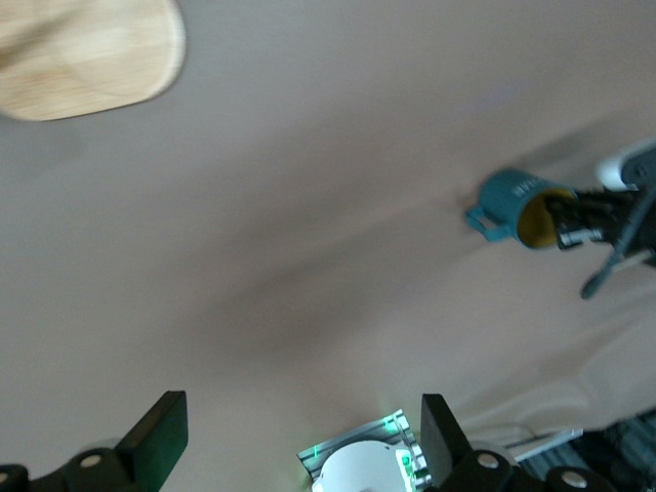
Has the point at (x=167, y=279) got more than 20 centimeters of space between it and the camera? Yes.
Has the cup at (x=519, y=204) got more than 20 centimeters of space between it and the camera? Yes.
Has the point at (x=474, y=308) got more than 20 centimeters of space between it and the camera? Yes.
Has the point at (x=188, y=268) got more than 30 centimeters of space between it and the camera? Yes.
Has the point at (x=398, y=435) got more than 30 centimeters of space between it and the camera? Yes.
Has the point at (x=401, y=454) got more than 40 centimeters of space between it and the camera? Yes.
